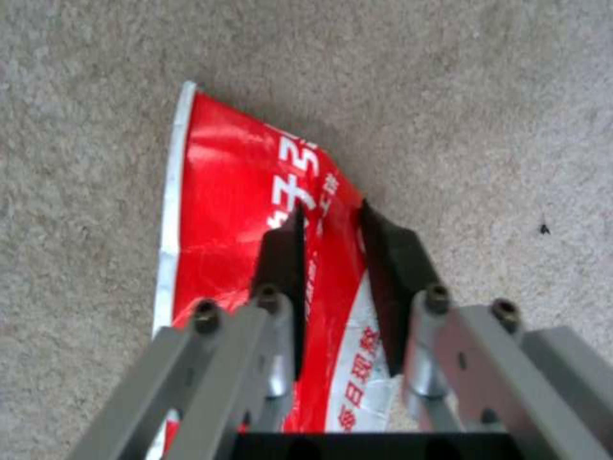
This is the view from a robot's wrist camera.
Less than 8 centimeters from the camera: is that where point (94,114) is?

no

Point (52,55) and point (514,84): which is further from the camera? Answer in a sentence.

It's point (514,84).

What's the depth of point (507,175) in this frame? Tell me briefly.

Roughly 16.1 centimeters from the viewpoint.

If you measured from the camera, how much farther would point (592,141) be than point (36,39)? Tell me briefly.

Just about 5.4 centimeters.

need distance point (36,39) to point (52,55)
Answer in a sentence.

The distance is about 0.5 centimeters.

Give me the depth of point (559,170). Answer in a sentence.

I'd say 16.5 centimeters.

